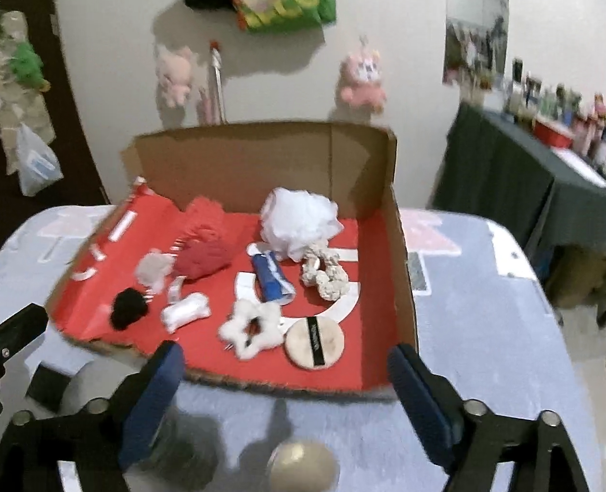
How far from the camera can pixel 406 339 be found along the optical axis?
209 millimetres

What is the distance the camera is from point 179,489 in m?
0.161

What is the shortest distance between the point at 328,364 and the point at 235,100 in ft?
3.908

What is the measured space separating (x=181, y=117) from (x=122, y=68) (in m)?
0.414

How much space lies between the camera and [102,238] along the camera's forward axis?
1.057 feet

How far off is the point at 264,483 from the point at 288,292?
0.182 m

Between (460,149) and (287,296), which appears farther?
(460,149)

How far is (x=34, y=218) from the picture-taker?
46.3 cm

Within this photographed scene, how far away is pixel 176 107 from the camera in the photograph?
1.160m

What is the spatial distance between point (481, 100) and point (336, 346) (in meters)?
1.193

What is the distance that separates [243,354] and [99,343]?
5.78 inches

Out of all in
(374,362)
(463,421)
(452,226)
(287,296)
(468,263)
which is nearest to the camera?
(463,421)

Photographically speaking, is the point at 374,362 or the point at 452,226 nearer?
the point at 374,362

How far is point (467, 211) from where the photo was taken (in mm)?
1009

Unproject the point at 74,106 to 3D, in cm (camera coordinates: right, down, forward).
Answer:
(-118.2, -77.4, 109.4)

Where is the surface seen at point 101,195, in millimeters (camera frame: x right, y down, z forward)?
(-1169, -320, 1434)

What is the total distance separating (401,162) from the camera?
1255 millimetres

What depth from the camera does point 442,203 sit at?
4.124 ft

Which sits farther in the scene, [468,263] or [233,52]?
[233,52]

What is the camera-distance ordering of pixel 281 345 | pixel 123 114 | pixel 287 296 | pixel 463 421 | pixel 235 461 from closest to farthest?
pixel 463 421
pixel 235 461
pixel 281 345
pixel 287 296
pixel 123 114

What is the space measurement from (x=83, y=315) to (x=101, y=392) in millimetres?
205

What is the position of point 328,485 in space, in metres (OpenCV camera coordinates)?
(0.016, 0.126, 0.119)

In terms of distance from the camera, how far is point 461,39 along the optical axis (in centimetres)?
84.9
